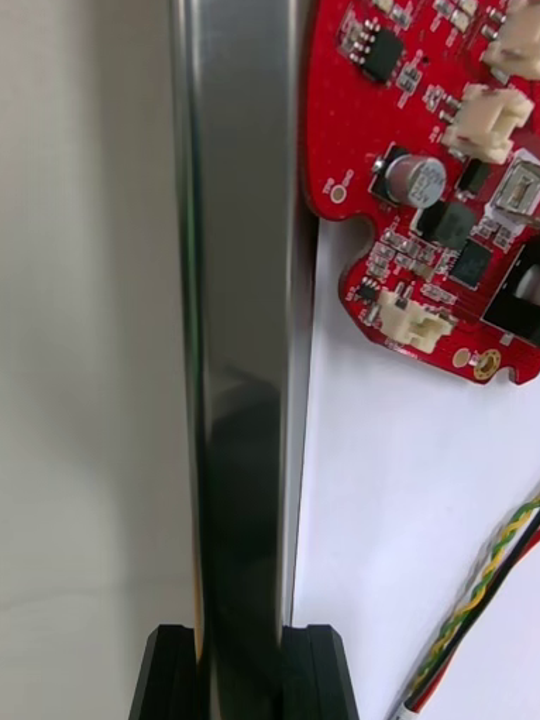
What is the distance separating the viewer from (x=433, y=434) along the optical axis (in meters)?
0.137

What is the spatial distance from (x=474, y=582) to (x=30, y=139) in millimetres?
157

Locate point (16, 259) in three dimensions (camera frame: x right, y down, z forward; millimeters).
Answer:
(-46, -18, 99)

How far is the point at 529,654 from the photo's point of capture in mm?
180

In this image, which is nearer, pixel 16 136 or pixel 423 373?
pixel 16 136

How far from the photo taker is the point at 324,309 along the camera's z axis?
0.387 feet

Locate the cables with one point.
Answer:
[492,578]

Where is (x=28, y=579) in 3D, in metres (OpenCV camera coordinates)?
(-0.056, 0.051, 0.125)

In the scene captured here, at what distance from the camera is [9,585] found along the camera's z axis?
124 mm

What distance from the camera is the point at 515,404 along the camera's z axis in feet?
0.458

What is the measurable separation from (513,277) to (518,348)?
0.018 m

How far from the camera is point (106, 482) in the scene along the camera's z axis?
120 millimetres

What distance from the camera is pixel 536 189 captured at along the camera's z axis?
0.113 m

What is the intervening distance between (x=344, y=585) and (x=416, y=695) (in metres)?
0.055

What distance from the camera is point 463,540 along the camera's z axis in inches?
6.03

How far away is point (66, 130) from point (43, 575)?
96 millimetres

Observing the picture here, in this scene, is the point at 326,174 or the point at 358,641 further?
the point at 358,641

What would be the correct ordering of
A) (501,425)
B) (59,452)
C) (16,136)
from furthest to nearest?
(501,425) → (59,452) → (16,136)
